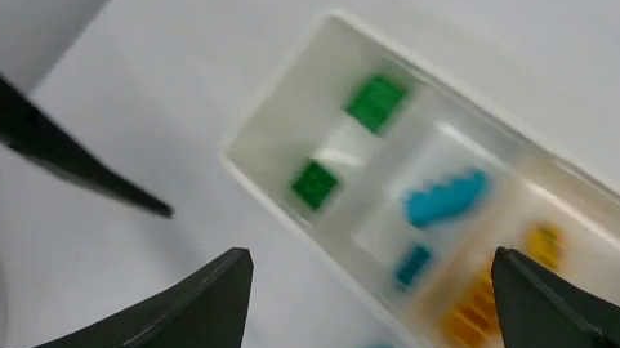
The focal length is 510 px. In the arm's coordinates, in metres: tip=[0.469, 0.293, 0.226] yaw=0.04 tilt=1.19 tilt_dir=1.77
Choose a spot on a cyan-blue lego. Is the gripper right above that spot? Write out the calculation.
Cyan-blue lego: pixel (450, 199)
Where the gripper would land: (484, 304)
Offset right in the picture ≈ -0.020 m
Offset up in the picture ≈ 0.074 m
Picture right, in the arm's axes = (cos(yaw), sin(yaw)) = (cos(0.04), sin(0.04)) = (0.999, 0.040)
Picture up, in the arm's axes = (-sin(yaw), cos(yaw)) = (-0.040, 0.999)
Move = offset right × picture right + offset up × picture up = -0.020 × (0.999, 0.040) + 0.074 × (-0.040, 0.999) = (-0.023, 0.073) m
New position = tip + move = (0.469, 0.293) + (-0.023, 0.073) = (0.446, 0.366) m
Distance to move = √((-0.023)² + 0.073²) = 0.077 m
Lined up (within 0.02 m)? 0.077 ≥ 0.02, so no
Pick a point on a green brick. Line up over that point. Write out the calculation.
Green brick: pixel (315, 182)
Where the gripper would land: (484, 304)
Offset right in the picture ≈ -0.132 m
Offset up in the picture ≈ 0.102 m
Picture right, in the arm's axes = (cos(yaw), sin(yaw)) = (cos(0.04), sin(0.04)) = (0.999, 0.040)
Picture up, in the arm's axes = (-sin(yaw), cos(yaw)) = (-0.040, 0.999)
Move = offset right × picture right + offset up × picture up = -0.132 × (0.999, 0.040) + 0.102 × (-0.040, 0.999) = (-0.136, 0.097) m
New position = tip + move = (0.469, 0.293) + (-0.136, 0.097) = (0.333, 0.390) m
Distance to move = √((-0.136)² + 0.097²) = 0.167 m
Lined up to begin with (within 0.02 m)? 0.167 ≥ 0.02, so no
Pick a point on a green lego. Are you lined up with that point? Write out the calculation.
Green lego: pixel (378, 98)
Where the gripper would land: (484, 304)
Offset right in the picture ≈ -0.080 m
Offset up in the picture ≈ 0.171 m
Picture right, in the arm's axes = (cos(yaw), sin(yaw)) = (cos(0.04), sin(0.04)) = (0.999, 0.040)
Picture up, in the arm's axes = (-sin(yaw), cos(yaw)) = (-0.040, 0.999)
Move = offset right × picture right + offset up × picture up = -0.080 × (0.999, 0.040) + 0.171 × (-0.040, 0.999) = (-0.087, 0.168) m
New position = tip + move = (0.469, 0.293) + (-0.087, 0.168) = (0.382, 0.461) m
Distance to move = √((-0.087)² + 0.168²) = 0.189 m
Lined up (within 0.02 m)? 0.189 ≥ 0.02, so no
